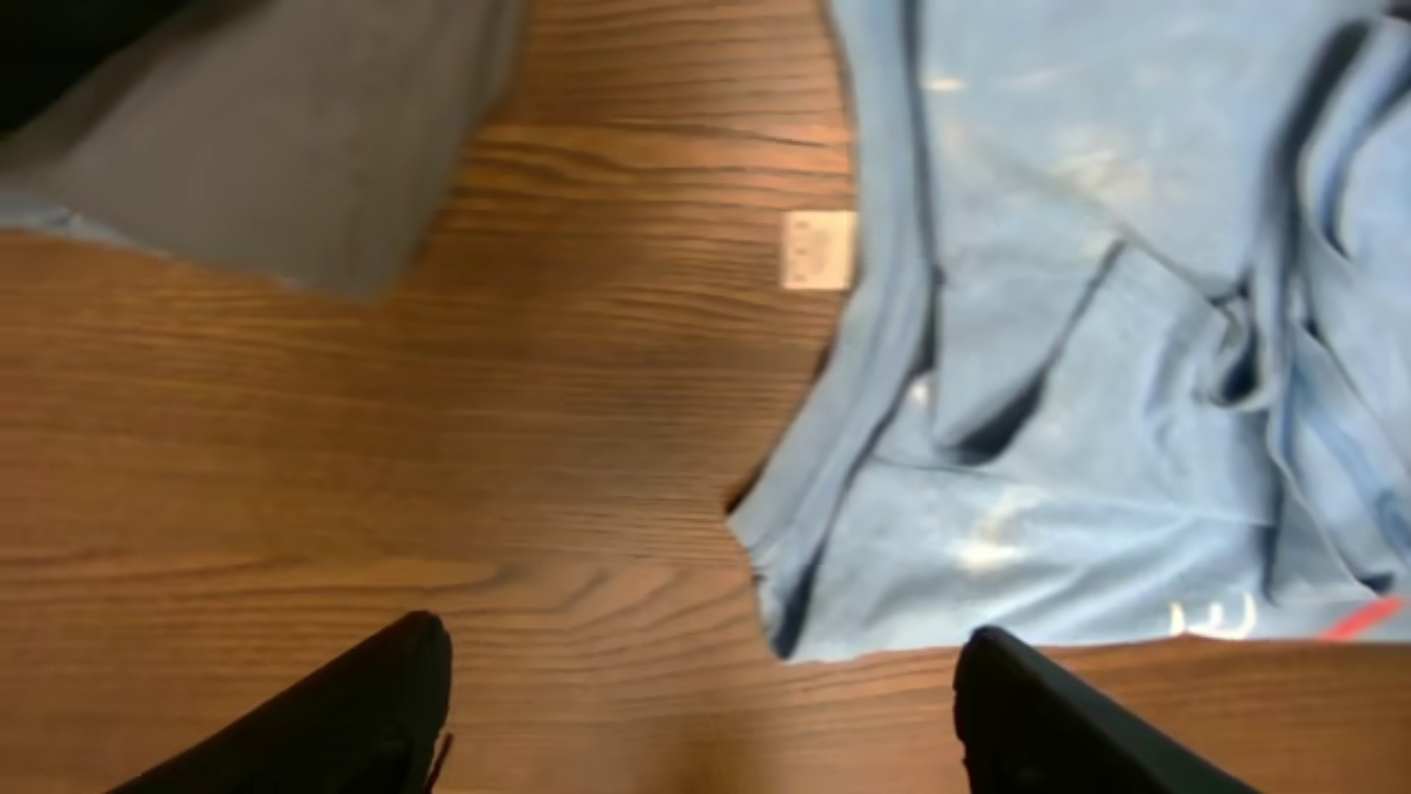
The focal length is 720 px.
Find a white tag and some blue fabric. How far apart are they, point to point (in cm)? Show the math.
White tag: pixel (821, 232), depth ≈ 23.7 cm
Blue fabric: pixel (1090, 462), depth ≈ 25.5 cm
Difference in the image plane ≈ 12.6 cm
Depth difference = 25.5 - 23.7 = 1.8 cm
Total distance = √(difference in the image plane² + depth difference²) = √(12.6² + 1.8²) = 12.7 cm
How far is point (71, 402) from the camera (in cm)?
26.2
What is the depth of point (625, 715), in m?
0.31
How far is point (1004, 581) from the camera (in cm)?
27.9
